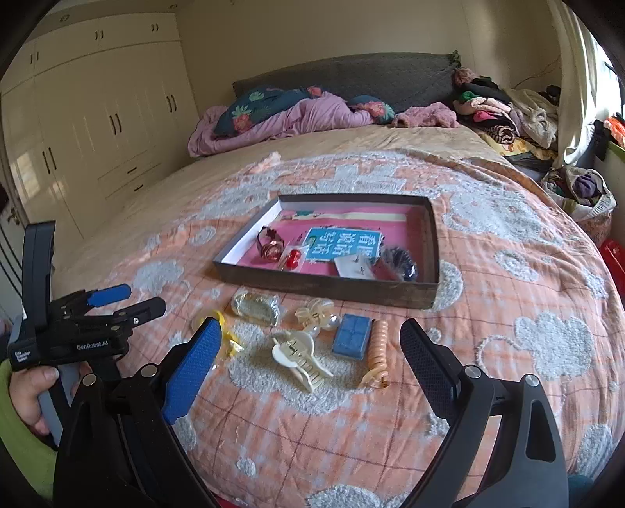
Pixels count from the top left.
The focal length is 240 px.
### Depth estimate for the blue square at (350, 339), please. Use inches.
8.6 inches

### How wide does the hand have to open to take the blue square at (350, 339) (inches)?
1.3 inches

